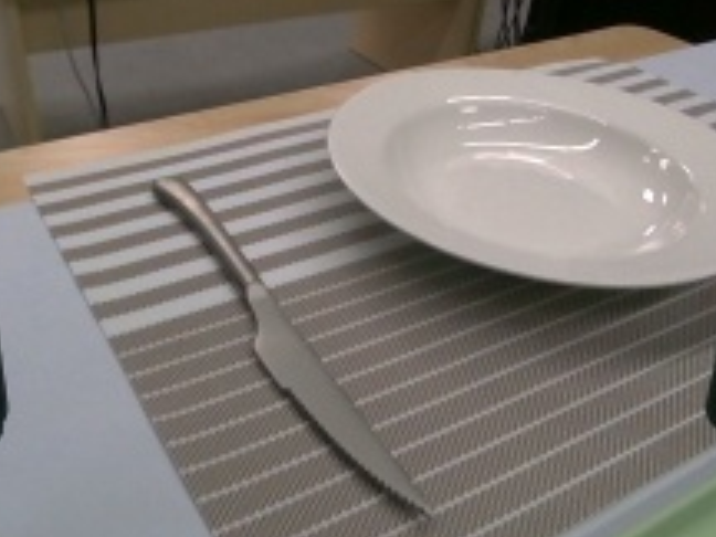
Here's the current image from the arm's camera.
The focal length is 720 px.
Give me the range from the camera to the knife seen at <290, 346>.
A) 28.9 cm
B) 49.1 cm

A) 28.9 cm

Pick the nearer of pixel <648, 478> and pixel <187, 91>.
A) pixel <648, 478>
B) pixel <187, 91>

A) pixel <648, 478>

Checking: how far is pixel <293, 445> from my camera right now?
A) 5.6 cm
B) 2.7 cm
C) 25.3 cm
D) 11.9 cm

C) 25.3 cm

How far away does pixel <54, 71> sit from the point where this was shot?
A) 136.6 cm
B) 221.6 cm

B) 221.6 cm

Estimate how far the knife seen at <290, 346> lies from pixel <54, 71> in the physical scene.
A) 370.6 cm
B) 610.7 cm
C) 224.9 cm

C) 224.9 cm

